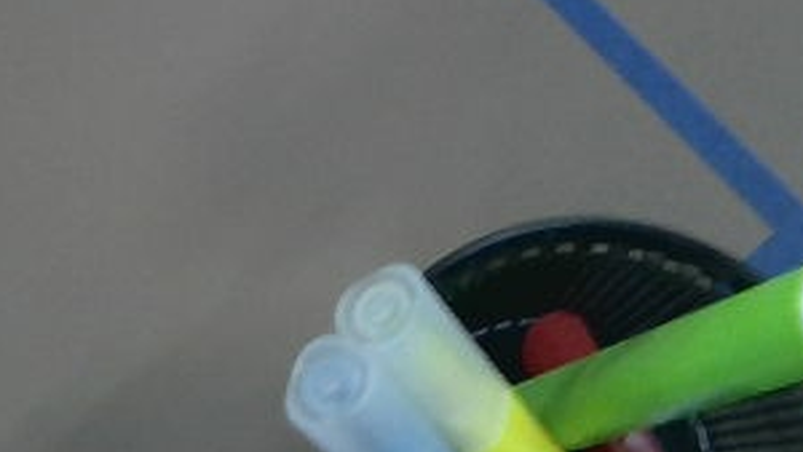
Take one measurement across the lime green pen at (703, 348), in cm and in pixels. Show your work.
Real span ≈ 1.6 cm
Opposite edges: (692, 314), (723, 405)
Span in pixels = √((723 - 692)² + (405 - 314)²) = 96 px
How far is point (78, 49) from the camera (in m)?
0.34
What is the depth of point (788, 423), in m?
0.25
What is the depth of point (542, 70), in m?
0.32
